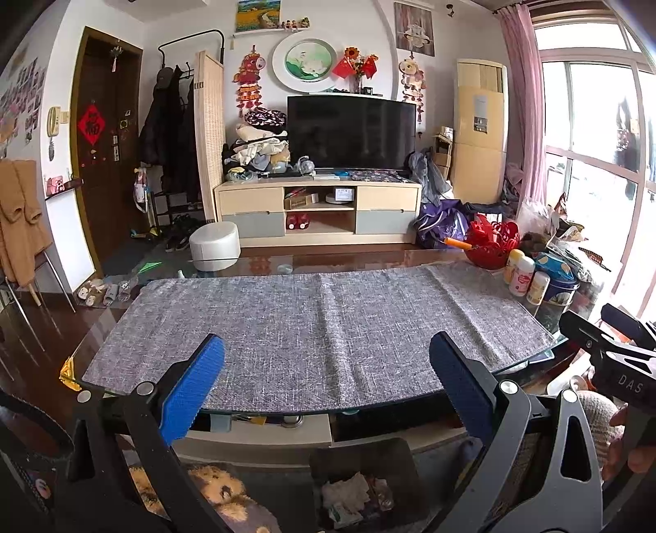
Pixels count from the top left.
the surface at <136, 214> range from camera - 1.90 m
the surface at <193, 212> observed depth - 1.94 m
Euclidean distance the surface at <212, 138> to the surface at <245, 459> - 1.86 m
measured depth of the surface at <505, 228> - 0.73 m
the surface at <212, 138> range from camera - 1.52 m
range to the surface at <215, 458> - 0.45 m
